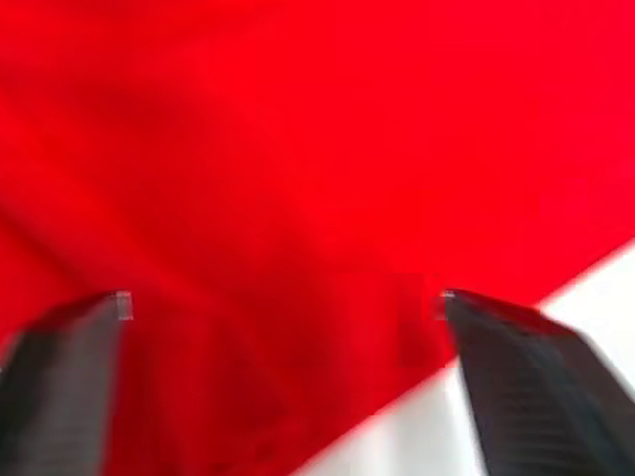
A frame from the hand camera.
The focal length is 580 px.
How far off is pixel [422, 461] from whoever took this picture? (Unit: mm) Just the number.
112
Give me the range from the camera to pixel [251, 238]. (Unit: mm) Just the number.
118
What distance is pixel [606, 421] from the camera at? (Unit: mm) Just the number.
65
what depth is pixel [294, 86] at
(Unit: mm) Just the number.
136
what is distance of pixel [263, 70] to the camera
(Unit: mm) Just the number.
137
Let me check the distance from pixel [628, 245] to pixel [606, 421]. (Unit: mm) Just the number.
74
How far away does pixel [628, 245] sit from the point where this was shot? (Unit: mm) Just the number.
128
